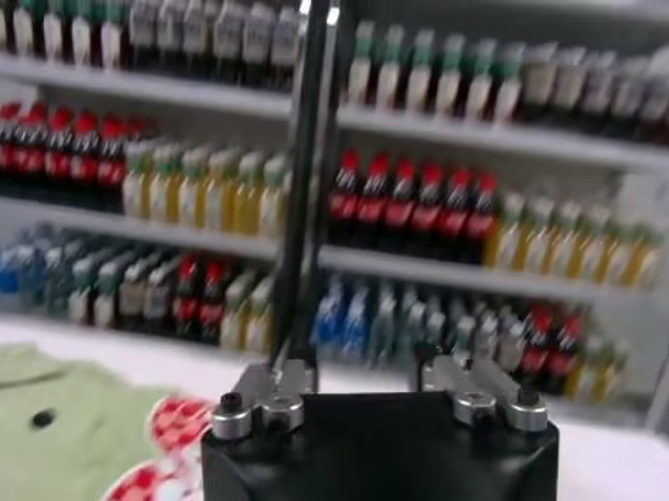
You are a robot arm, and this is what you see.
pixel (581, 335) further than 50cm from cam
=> yes
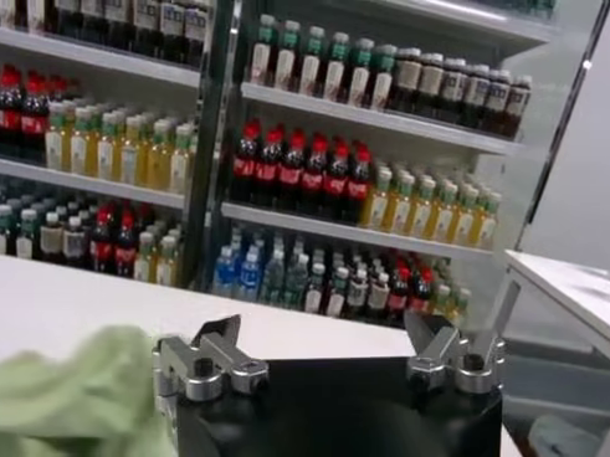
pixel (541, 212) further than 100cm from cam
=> yes
